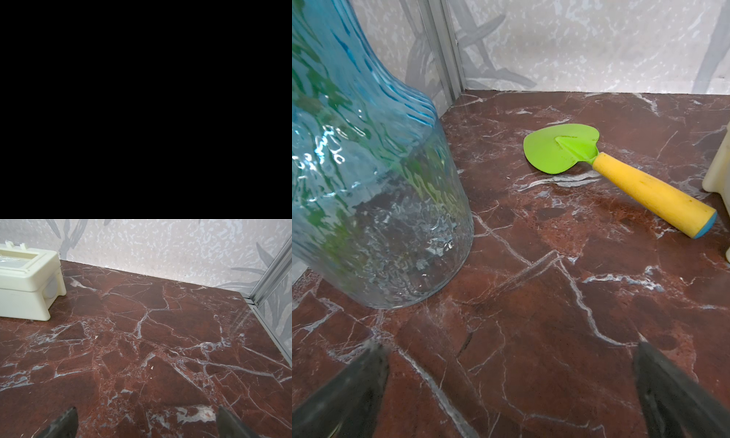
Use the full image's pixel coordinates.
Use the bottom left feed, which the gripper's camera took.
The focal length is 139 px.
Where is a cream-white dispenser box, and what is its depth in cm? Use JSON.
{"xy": [6, 286], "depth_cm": 18.6}
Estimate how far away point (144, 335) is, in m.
0.25
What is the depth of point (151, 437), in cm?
15.1
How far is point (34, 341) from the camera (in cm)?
20.9
